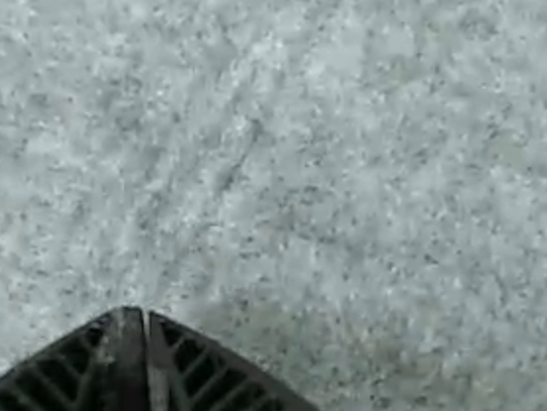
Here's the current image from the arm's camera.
The depth of point (x=243, y=250) is 13.4 centimetres.
The distance from the camera to point (x=366, y=164) is 13.5 centimetres.
Looking through the camera, point (x=111, y=16) is about 13.6 centimetres away.
Point (x=315, y=351) is at a depth of 13.3 centimetres.
The estimated depth of point (x=217, y=4) from the camera is 13.7 centimetres.
